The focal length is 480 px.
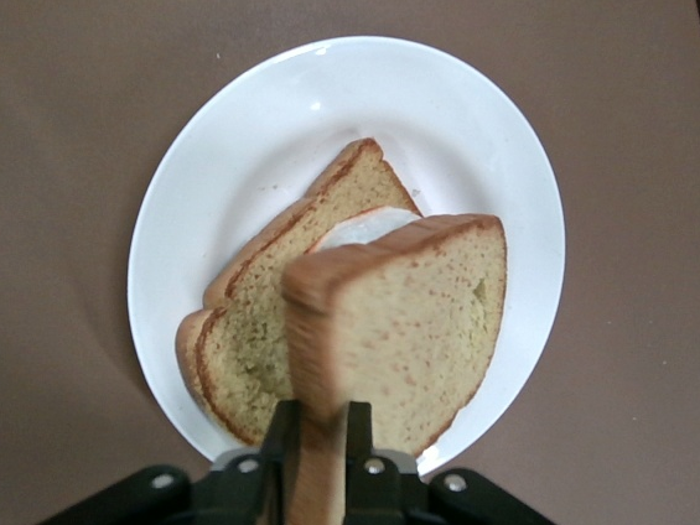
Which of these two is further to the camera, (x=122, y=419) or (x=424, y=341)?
(x=122, y=419)

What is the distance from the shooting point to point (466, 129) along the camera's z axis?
9.54 inches

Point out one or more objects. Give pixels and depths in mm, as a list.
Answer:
- egg slice (366, 228): 226 mm

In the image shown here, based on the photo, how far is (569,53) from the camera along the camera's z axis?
284 millimetres

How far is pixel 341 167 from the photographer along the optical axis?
0.224 meters

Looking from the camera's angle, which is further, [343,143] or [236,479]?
[343,143]

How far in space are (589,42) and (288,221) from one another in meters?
0.222

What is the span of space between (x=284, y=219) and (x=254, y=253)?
0.021 metres

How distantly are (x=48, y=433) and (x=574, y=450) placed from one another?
33.7 cm

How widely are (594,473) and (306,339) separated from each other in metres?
0.319

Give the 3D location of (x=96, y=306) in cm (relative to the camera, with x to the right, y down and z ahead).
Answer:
(-11.5, 2.0, 21.7)

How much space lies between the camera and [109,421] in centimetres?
23.0

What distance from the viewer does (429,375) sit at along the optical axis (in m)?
0.208

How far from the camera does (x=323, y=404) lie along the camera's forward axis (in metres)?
0.165

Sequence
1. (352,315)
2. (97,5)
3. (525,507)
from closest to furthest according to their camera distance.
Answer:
(525,507) < (352,315) < (97,5)

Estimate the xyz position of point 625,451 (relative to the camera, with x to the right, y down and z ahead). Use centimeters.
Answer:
(21.8, 15.0, 37.4)

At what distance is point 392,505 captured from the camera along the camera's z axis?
0.102 metres

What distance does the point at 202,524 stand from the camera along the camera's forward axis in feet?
0.303
